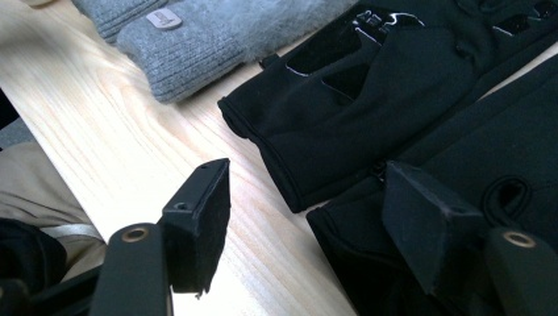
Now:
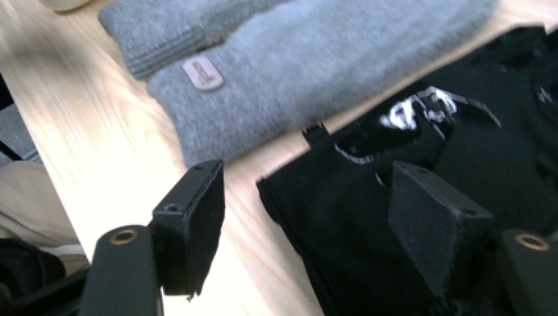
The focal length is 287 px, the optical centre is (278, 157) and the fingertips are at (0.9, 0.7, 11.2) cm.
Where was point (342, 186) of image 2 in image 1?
[292, 92]
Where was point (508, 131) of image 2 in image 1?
[432, 28]
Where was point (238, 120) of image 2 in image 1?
[197, 50]
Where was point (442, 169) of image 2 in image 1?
[378, 66]
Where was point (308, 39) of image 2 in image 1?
out of view
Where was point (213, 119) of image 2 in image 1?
[175, 50]
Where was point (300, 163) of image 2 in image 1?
[255, 81]
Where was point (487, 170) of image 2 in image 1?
[415, 59]
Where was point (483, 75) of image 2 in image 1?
out of view
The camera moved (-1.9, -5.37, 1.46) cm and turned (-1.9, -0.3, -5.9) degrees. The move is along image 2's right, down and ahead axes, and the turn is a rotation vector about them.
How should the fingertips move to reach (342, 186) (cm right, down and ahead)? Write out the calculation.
Same point in image 1: (292, 92)
Lens distortion: small
Corrected for the turn = (292, 92) rotated by (1.9, 0.3, 5.9) degrees = (301, 84)
Disparity in y = 84 - 186 = -102 px
Pixels from centre = 84 - 157 = -73 px
Depth = (focal length * move down - pixels from centre * move ahead) / disparity = (287 * (-5.37) - (-73) * 1.46) / (-102) = (-1541.19 - (-106.58)) / (-102) = -1434.61 / (-102) = 14.1 cm
Right of the camera = (x - centre x) * depth / focal length = (342 - 278) * 14.1 / 287 = 3.1 cm
Down from the camera = (y - centre y) * depth / focal length = (186 - 157) * 14.1 / 287 = 1.4 cm
From the fingertips = (right, down, depth) - fingertips = (3.1, 1.4, 14.1) - (0.9, 0.7, 11.2) = (2.2, 0.7, 2.9) cm
Is that point where the fingertips would close? no
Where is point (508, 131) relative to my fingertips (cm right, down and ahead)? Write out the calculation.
Same point in image 1: (432, 28)
Lens distortion: small
Corrected for the turn = (432, 28) rotated by (1.9, 0.3, 5.9) degrees = (449, 33)
Disparity in y = 33 - 131 = -98 px
Pixels from centre = 33 - 157 = -124 px
Depth = (focal length * move down - pixels from centre * move ahead) / disparity = (287 * (-5.37) - (-124) * 1.46) / (-98) = (-1541.19 - (-181.04)) / (-98) = -1360.15 / (-98) = 13.9 cm
Right of the camera ~ 11.3 cm
Down from the camera ~ -1.3 cm
From the fingertips = (right, down, depth) - fingertips = (11.3, -1.3, 13.9) - (0.9, 0.7, 11.2) = (10.4, -2.0, 2.7) cm
Is that point where the fingertips would close? no
